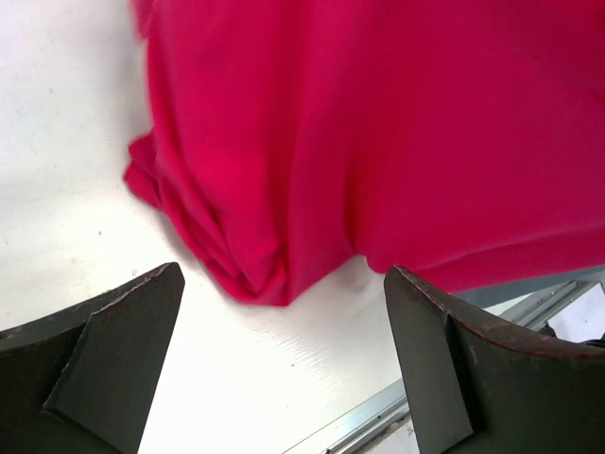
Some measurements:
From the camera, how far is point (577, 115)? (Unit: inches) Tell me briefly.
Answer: From where the picture was taken, point (577, 115) is about 8.1in away.
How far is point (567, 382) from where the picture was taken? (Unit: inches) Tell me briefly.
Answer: In this image, the depth of point (567, 382) is roughly 2.0in.
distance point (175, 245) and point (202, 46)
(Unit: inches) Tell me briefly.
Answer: A string stretched from point (175, 245) to point (202, 46) would measure 6.9in.
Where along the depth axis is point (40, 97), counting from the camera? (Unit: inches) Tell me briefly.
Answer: In this image, the depth of point (40, 97) is roughly 12.9in.
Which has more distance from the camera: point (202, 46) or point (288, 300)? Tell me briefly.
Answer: Given point (288, 300) and point (202, 46), the farther one from the lens is point (288, 300).
